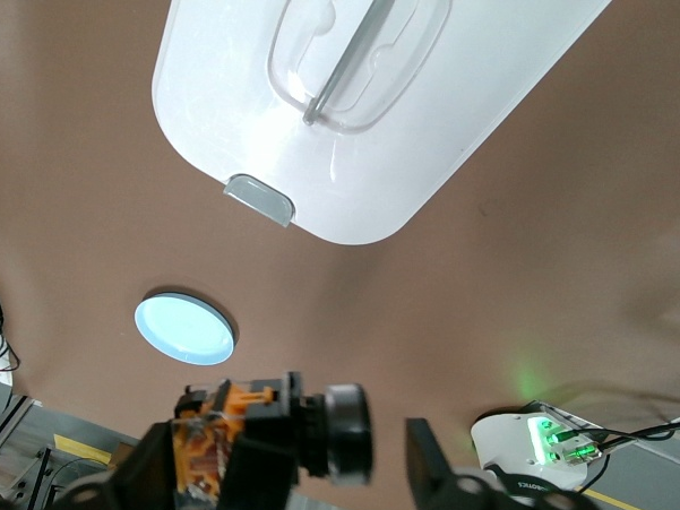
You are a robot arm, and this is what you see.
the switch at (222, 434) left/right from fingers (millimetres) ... 20 left
